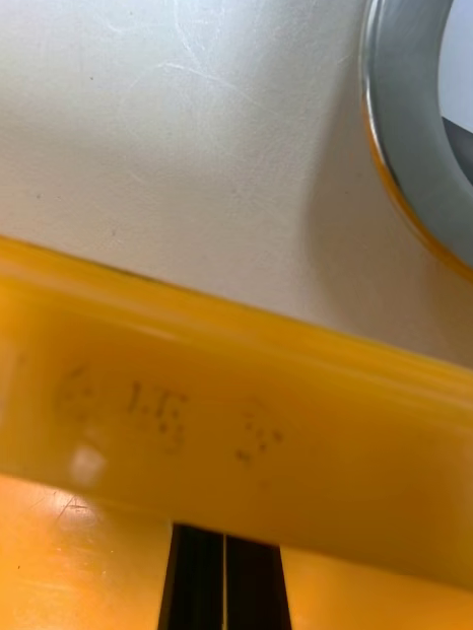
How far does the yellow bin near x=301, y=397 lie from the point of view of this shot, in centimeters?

3 cm.

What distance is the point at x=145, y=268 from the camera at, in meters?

0.10 m.

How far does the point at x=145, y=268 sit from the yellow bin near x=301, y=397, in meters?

0.07 m.

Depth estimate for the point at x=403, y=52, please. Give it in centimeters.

6 cm.

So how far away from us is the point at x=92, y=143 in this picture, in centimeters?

9 cm.

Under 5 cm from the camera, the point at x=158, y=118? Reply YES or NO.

NO.

